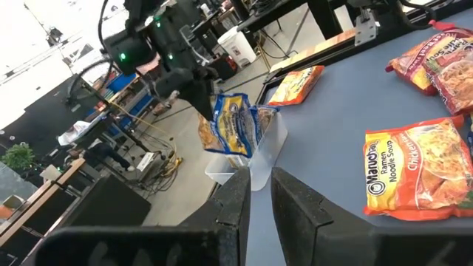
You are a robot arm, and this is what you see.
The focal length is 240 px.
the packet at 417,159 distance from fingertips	26.7 cm
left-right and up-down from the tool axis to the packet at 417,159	right 20.3 cm, down 6.9 cm
